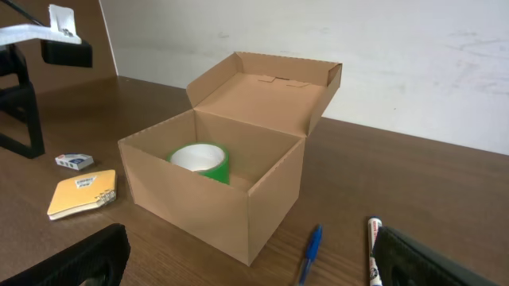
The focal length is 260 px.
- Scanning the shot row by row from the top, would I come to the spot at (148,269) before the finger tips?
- no
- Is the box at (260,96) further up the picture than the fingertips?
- yes
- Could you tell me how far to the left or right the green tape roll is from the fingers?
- 3 in left
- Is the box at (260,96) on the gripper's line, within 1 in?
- no
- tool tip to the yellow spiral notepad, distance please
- 14 in
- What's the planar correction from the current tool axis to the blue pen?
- 3 in right and 6 in down
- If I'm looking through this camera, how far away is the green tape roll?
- 15 in
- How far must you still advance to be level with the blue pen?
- 6 in
